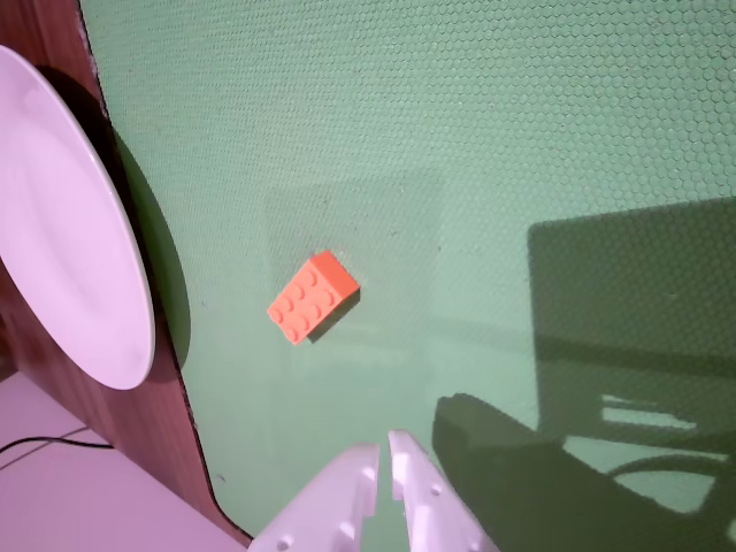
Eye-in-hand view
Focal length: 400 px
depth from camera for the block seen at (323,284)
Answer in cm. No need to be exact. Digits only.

13

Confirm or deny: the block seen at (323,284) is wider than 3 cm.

No

